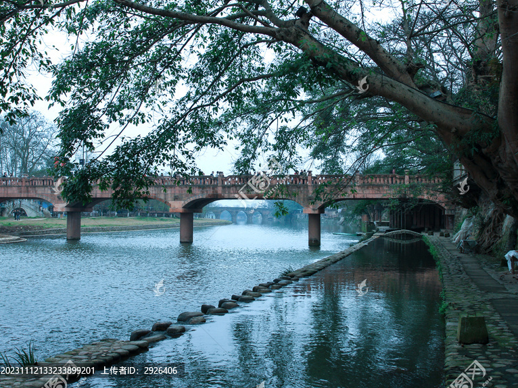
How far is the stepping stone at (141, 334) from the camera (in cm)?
739.8
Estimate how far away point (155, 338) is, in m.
7.158
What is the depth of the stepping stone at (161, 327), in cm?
791.4
